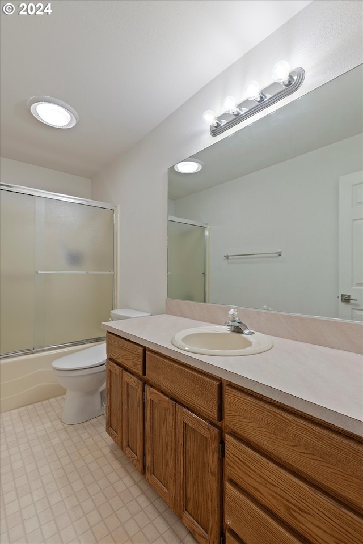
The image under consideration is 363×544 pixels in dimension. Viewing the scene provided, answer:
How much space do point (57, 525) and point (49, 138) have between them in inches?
108

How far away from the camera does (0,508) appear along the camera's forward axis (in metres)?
1.20

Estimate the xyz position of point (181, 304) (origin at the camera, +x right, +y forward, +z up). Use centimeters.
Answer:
(0, 185, -24)

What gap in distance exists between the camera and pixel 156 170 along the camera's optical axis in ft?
6.89

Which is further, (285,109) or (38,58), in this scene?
(38,58)

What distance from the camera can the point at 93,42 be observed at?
1.38m

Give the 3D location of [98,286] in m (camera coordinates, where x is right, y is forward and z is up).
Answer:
(-0.90, 2.72, -0.16)

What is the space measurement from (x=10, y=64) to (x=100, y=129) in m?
0.75

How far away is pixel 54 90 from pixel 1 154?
132 cm

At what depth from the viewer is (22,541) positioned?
3.44 ft

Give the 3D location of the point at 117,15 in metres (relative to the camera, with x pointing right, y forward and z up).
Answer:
(-0.32, 1.24, 1.29)

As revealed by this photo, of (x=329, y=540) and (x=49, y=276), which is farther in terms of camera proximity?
(x=49, y=276)

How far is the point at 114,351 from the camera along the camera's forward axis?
1.49 m

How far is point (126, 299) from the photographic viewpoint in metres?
2.53

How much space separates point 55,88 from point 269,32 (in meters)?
1.39

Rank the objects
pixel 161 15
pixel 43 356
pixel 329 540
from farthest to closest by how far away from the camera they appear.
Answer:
1. pixel 43 356
2. pixel 161 15
3. pixel 329 540

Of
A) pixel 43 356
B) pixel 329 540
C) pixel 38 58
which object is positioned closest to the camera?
pixel 329 540

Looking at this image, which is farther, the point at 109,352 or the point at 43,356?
the point at 43,356

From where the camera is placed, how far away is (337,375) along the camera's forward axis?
2.57 ft

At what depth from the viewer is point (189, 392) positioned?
98cm

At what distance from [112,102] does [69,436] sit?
2436 millimetres

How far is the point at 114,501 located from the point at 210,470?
714 millimetres

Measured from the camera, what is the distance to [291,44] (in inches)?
48.0
